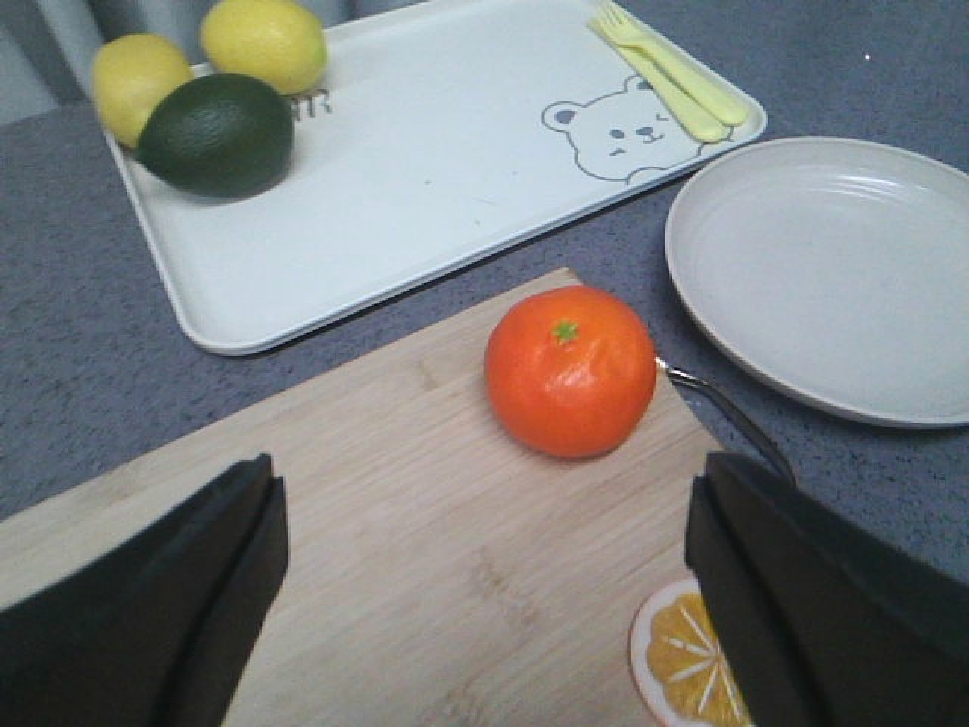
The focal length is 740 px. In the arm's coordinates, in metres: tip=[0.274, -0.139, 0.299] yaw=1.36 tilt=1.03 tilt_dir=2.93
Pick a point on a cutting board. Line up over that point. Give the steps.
Cutting board: pixel (473, 574)
Where the gripper would land: below the picture
Offset right in the picture: about 0.003 m
Offset up in the picture: about 0.058 m
Picture right, in the arm's axes = (cos(yaw), sin(yaw)) = (cos(1.36), sin(1.36)) = (0.209, 0.978)
Picture up, in the arm's axes = (-sin(yaw), cos(yaw)) = (-0.978, 0.209)
Move = offset right * picture right + offset up * picture up = 0.003 * (0.209, 0.978) + 0.058 * (-0.978, 0.209) = (-0.056, 0.015) m
Target = tip + move = (0.274, -0.139) + (-0.056, 0.015) = (0.218, -0.124) m
Distance to move = sqrt((-0.056)^2 + 0.015^2) = 0.058 m
Lined up before moving (within 0.02 m)? 0.058 >= 0.02, so no
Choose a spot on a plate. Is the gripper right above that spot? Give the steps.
Plate: pixel (819, 249)
Where the gripper would land: below the picture
Offset right in the picture: about 0.187 m
Offset up in the picture: about 0.246 m
Picture right, in the arm's axes = (cos(yaw), sin(yaw)) = (cos(1.36), sin(1.36)) = (0.209, 0.978)
Picture up, in the arm's axes = (-sin(yaw), cos(yaw)) = (-0.978, 0.209)
Move = offset right * picture right + offset up * picture up = 0.187 * (0.209, 0.978) + 0.246 * (-0.978, 0.209) = (-0.202, 0.234) m
Target = tip + move = (0.274, -0.139) + (-0.202, 0.234) = (0.072, 0.095) m
Distance to move = sqrt((-0.202)^2 + 0.234^2) = 0.309 m
Lined up (within 0.02 m)? 0.309 >= 0.02, so no
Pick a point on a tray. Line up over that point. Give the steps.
Tray: pixel (451, 127)
Where the gripper would land: below the picture
Offset right in the picture: about -0.017 m
Offset up in the picture: about 0.352 m
Picture right, in the arm's axes = (cos(yaw), sin(yaw)) = (cos(1.36), sin(1.36)) = (0.209, 0.978)
Picture up, in the arm's axes = (-sin(yaw), cos(yaw)) = (-0.978, 0.209)
Move = offset right * picture right + offset up * picture up = -0.017 * (0.209, 0.978) + 0.352 * (-0.978, 0.209) = (-0.348, 0.057) m
Target = tip + move = (0.274, -0.139) + (-0.348, 0.057) = (-0.074, -0.082) m
Distance to move = sqrt((-0.348)^2 + 0.057^2) = 0.353 m
Lined up before moving (within 0.02 m)? 0.353 >= 0.02, so no
